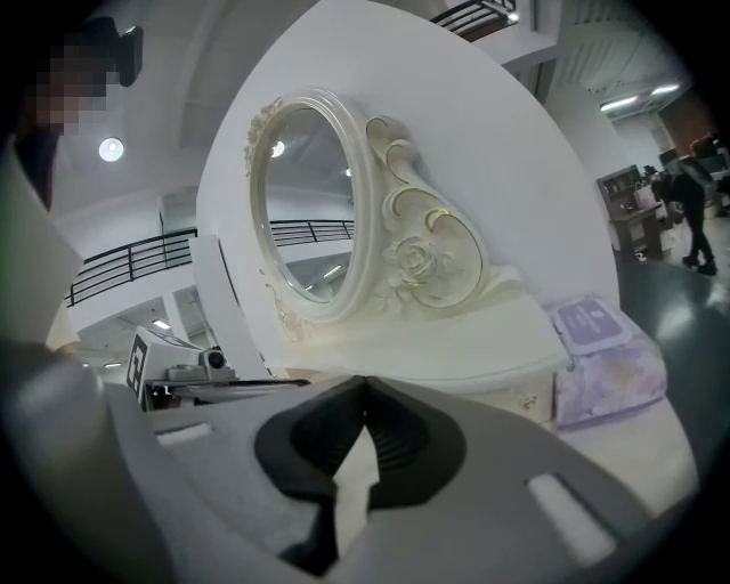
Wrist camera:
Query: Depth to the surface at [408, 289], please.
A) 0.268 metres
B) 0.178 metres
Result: A
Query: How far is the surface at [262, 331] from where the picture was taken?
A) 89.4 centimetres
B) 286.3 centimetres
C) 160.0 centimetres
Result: A
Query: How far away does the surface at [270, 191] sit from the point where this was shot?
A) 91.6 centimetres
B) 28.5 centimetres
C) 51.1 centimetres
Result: C
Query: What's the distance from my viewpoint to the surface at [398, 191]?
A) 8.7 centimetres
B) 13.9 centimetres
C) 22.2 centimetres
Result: C
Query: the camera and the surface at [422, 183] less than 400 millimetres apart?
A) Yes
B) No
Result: A
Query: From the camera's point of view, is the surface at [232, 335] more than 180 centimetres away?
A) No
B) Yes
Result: A
